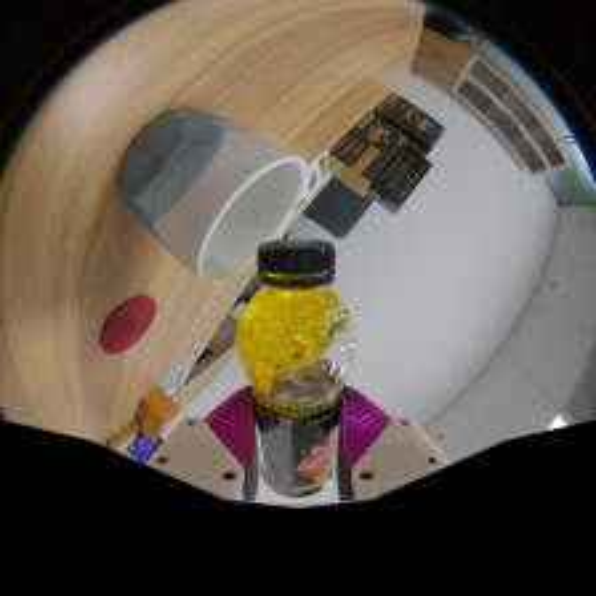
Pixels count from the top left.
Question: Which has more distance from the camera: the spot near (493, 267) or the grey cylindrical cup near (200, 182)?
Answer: The spot near (493, 267) lies farther out.

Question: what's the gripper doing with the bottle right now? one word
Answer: holding

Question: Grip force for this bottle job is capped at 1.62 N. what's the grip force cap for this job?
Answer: The grip force is capped at 1.62 N.

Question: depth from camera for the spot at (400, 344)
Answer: It's 163.6 centimetres away.

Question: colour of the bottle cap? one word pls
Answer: black

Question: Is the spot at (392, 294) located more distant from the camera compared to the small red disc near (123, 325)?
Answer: Yes.

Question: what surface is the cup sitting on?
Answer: a light wood-grain tabletop

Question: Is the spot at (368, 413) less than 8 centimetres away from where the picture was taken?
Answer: No.

